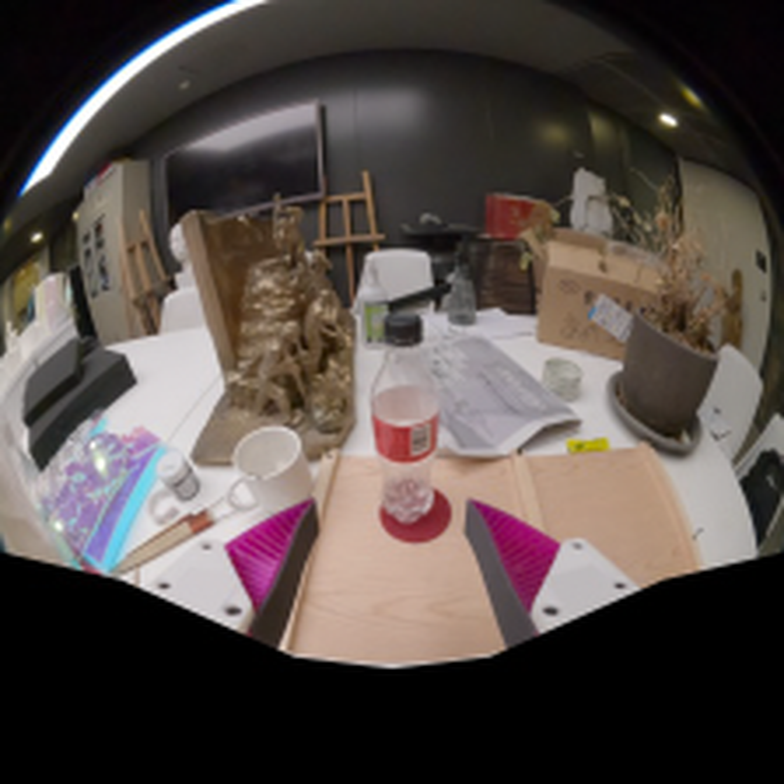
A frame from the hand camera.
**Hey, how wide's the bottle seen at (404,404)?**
50 millimetres

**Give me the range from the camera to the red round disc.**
343 millimetres

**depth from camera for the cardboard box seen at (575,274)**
610 millimetres

